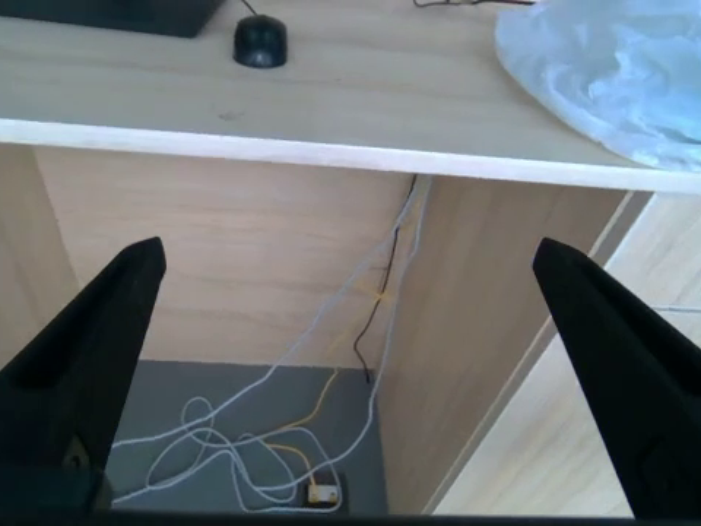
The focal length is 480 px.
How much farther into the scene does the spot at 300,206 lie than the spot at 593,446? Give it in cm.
24.4 cm
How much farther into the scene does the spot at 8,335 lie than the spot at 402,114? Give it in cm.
41.1 cm
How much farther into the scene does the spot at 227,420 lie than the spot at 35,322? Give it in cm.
28.4 cm
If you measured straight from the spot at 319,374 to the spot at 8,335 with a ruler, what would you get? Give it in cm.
70.4 cm
